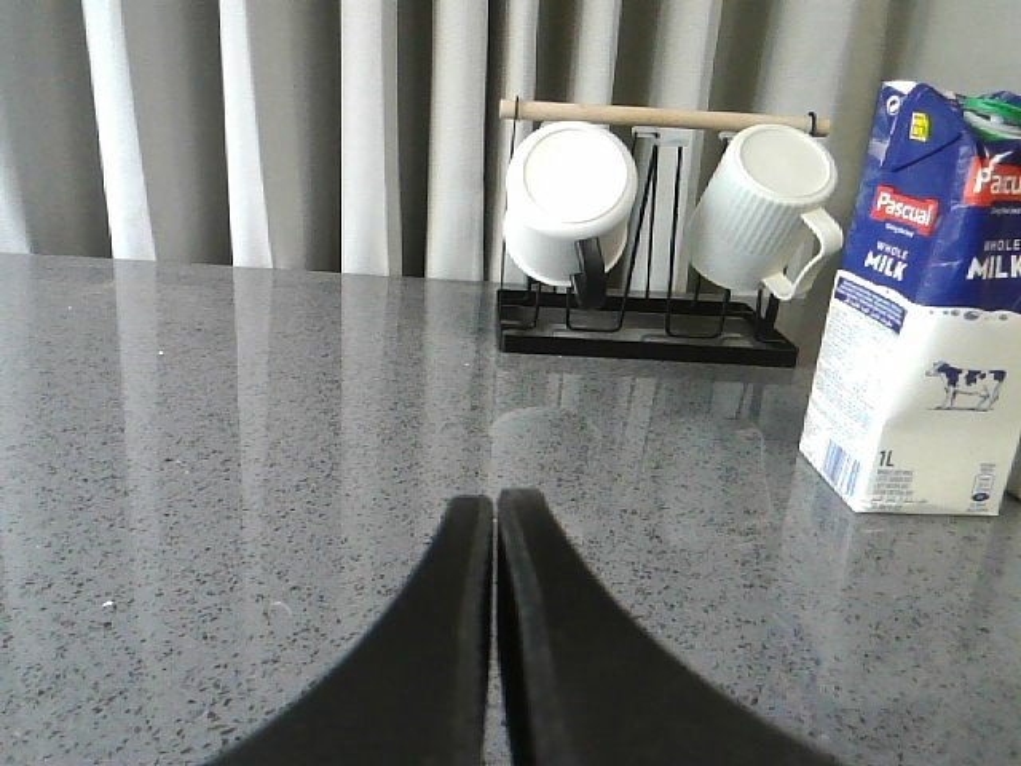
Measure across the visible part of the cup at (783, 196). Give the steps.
Actual size: about 11.5 cm
Endpoints: (735, 289), (813, 141)
Size in the image = sqrt((813 - 735)^2 + (289 - 141)^2) = 167 px
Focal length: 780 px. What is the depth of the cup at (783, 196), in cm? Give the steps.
Distance from the camera = focal length * actual size / size in the image = 780 * 11.5 / 167 = 53.7 cm
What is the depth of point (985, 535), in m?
0.381
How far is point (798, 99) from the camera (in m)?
0.715
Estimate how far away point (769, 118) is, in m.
0.583
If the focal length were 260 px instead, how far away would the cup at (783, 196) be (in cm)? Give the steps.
Distance from the camera = focal length * actual size / size in the image = 260 * 11.5 / 167 = 17.9 cm
